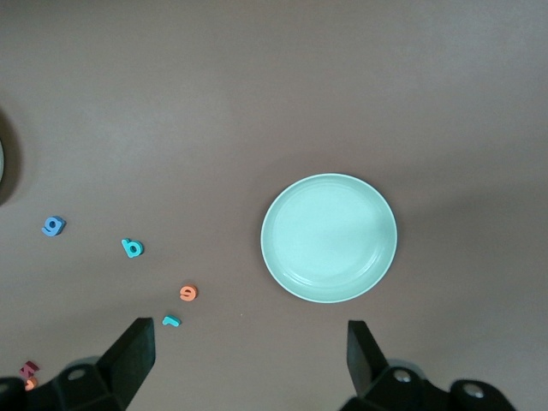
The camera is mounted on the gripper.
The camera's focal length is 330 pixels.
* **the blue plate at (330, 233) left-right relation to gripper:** right
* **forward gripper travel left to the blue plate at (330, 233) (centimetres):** 34.1
